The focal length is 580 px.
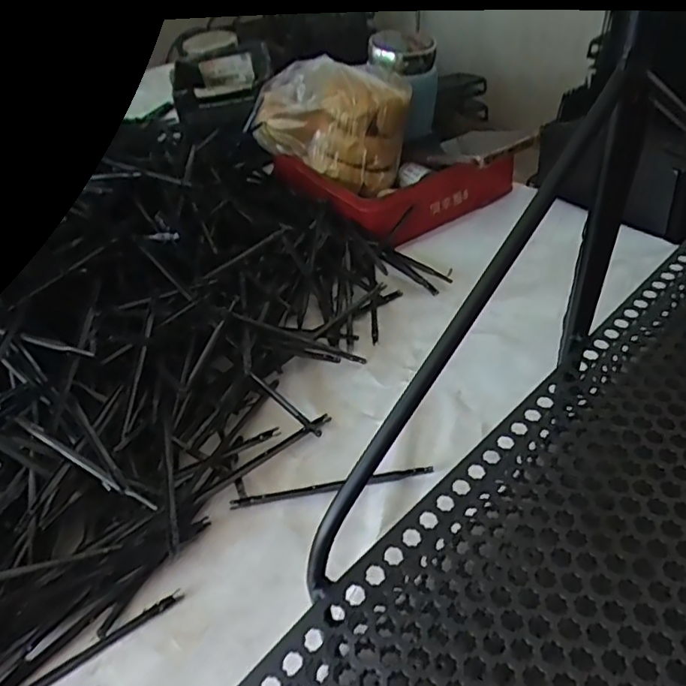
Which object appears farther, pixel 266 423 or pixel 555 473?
pixel 266 423

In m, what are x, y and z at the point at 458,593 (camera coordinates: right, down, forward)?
(0.047, 0.102, 0.237)

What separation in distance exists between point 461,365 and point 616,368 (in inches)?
5.77

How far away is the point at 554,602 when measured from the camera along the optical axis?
229 mm

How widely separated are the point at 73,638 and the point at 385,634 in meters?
0.194

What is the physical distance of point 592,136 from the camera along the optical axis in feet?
0.807

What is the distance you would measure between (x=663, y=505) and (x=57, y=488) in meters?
0.327

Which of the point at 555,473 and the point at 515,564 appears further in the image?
the point at 555,473

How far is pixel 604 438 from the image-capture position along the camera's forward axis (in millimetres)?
279

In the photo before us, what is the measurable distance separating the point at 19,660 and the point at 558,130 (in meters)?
0.559

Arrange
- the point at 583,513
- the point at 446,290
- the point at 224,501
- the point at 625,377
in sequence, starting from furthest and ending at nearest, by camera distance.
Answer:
the point at 446,290 > the point at 224,501 > the point at 625,377 > the point at 583,513

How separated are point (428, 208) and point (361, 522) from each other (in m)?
0.342

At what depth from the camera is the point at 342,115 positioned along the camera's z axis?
1.855 ft

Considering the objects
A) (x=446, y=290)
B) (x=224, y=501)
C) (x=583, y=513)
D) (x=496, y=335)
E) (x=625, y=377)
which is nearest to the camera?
(x=583, y=513)

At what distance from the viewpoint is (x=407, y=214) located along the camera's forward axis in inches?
22.59

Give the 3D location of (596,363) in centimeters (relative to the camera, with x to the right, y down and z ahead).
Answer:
(13.9, 1.1, 31.9)

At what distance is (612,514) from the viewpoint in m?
0.252

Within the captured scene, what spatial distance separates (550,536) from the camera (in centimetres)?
24.9

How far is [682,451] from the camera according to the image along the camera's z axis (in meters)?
0.269

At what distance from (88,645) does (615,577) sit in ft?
0.893

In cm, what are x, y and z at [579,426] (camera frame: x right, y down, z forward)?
(11.6, 4.1, 28.6)

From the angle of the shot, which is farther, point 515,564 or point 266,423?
point 266,423

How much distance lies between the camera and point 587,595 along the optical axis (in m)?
0.229
